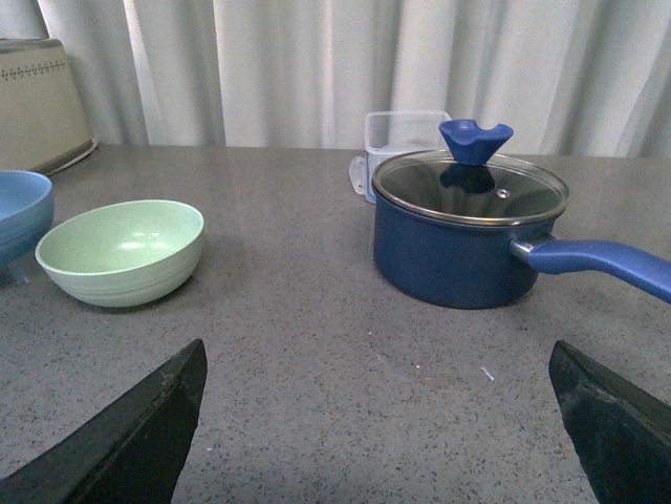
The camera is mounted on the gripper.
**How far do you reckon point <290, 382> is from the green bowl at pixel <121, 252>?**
About 23.7 centimeters

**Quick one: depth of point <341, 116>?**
About 73.5 centimeters

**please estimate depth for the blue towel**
I can't spot any blue towel.

